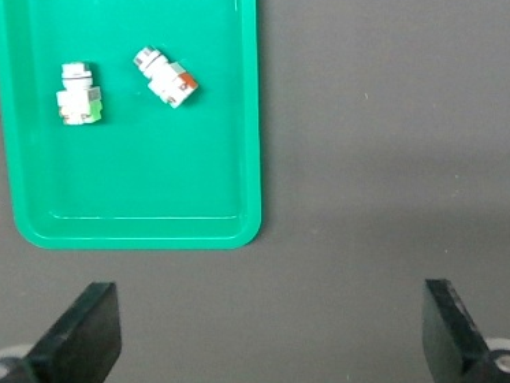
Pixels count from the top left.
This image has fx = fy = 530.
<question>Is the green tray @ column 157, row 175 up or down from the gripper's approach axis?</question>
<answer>down</answer>
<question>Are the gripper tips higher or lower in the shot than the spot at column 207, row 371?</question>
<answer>higher</answer>
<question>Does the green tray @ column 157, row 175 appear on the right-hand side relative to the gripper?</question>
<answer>no</answer>
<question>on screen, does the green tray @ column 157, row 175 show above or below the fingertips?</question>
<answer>above</answer>
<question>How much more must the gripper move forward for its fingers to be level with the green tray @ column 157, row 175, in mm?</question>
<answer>412</answer>
